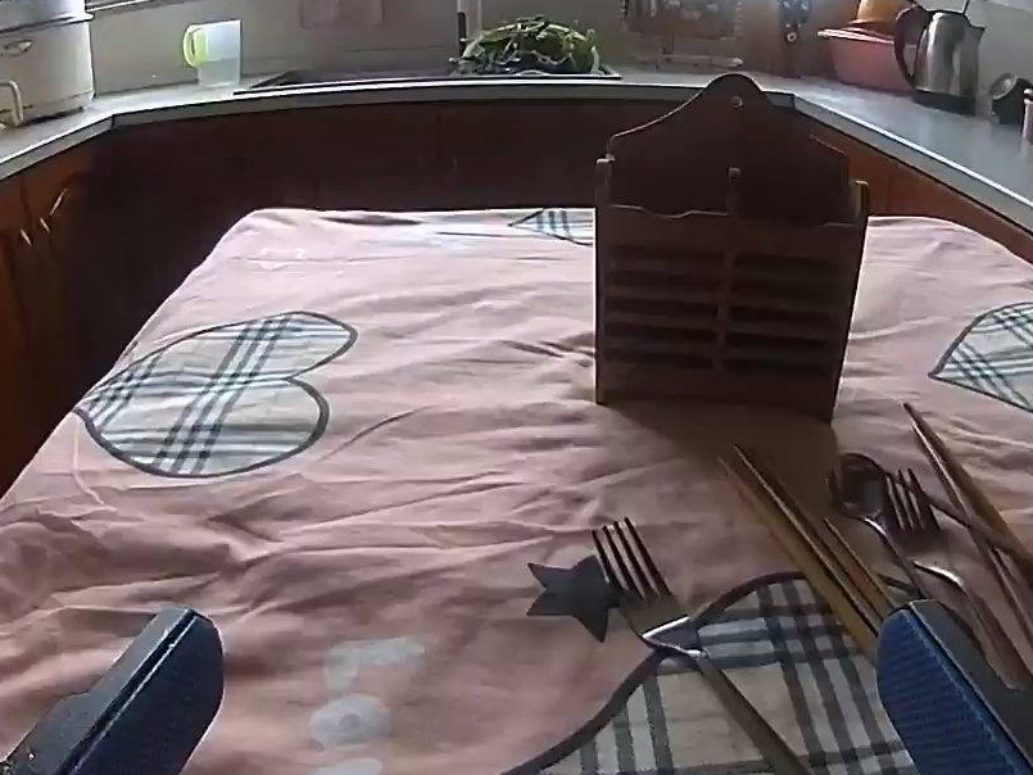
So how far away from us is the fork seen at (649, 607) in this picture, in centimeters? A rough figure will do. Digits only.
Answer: 31
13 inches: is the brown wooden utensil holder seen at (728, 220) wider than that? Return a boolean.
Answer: false
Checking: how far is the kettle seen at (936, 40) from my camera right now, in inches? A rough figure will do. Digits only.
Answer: 58
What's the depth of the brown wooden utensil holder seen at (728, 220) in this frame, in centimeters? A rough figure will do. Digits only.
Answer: 40
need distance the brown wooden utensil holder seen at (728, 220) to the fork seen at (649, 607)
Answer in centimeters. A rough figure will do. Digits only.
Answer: 21
